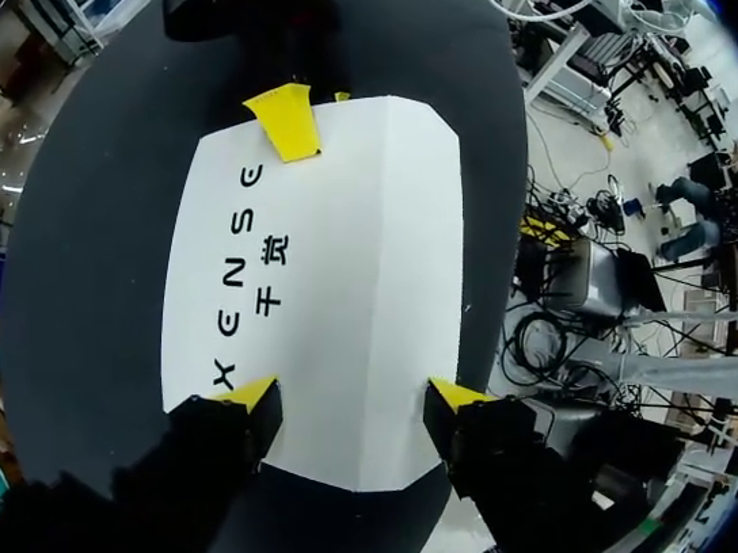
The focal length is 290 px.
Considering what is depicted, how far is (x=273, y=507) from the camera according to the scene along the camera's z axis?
0.171m

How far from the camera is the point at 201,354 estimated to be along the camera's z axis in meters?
0.134

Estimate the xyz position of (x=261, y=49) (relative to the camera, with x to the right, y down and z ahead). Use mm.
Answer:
(-111, -243, 217)

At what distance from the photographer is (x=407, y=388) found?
0.114 meters

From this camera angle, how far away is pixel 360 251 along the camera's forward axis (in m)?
0.116

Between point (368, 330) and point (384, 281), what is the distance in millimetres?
20

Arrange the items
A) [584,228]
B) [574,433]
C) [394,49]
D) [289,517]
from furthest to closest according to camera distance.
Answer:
[584,228] > [574,433] > [394,49] > [289,517]

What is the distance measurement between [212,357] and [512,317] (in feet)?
3.126

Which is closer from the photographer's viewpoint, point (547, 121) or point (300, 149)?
point (300, 149)

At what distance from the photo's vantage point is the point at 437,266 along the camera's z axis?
5.12 inches

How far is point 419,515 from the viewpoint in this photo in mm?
180

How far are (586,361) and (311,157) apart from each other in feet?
3.459

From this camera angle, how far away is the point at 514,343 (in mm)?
872

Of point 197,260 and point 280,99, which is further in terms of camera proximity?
point 197,260

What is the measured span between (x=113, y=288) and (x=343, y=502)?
0.270 metres

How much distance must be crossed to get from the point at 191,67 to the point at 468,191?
0.323 m

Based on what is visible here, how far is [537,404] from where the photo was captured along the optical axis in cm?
74.9

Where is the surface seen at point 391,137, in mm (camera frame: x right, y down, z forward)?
(11, -65, 123)

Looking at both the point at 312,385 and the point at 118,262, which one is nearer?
the point at 312,385

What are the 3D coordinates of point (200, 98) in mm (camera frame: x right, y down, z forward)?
(-164, -177, 205)

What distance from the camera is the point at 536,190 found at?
3.547 ft

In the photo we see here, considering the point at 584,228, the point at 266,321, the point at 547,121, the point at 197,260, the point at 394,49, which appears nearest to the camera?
the point at 266,321
